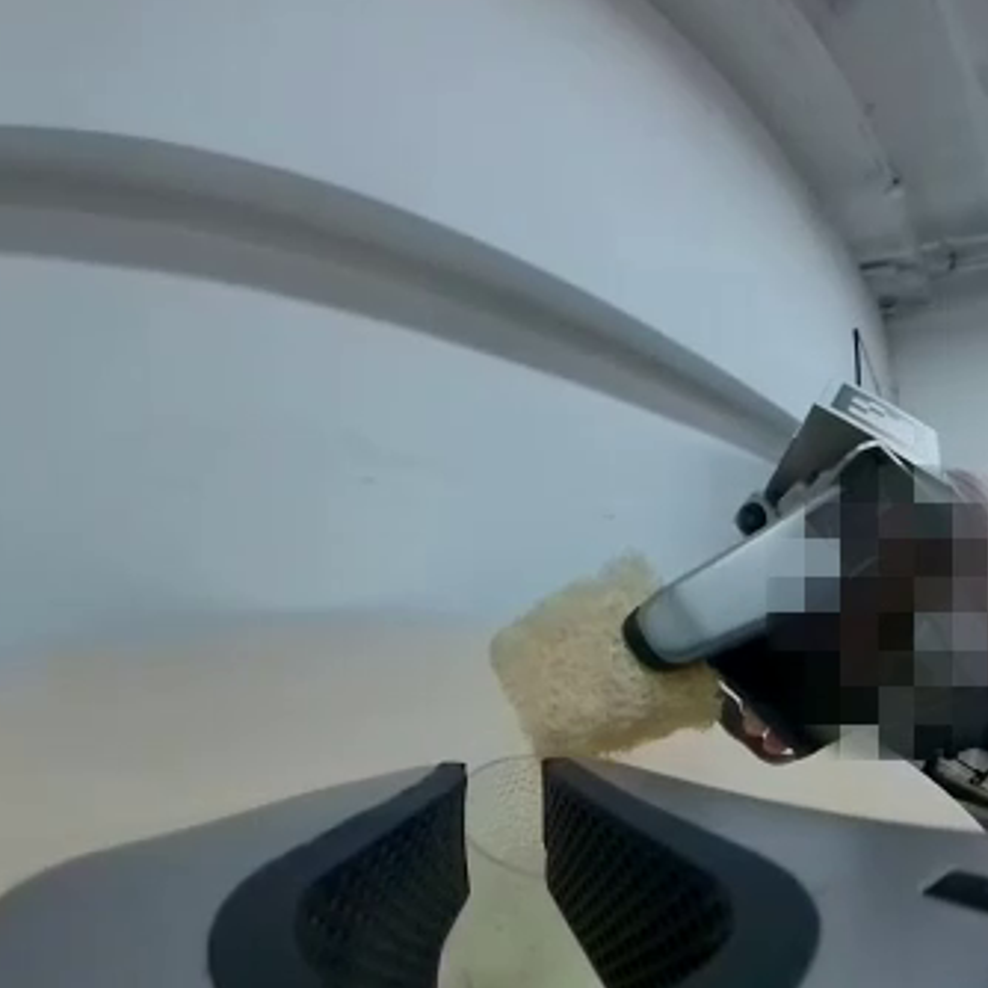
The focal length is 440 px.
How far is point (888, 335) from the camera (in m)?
2.622
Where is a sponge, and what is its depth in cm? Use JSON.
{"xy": [569, 672], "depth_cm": 13.8}
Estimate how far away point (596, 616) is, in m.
0.143
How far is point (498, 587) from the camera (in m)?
0.926
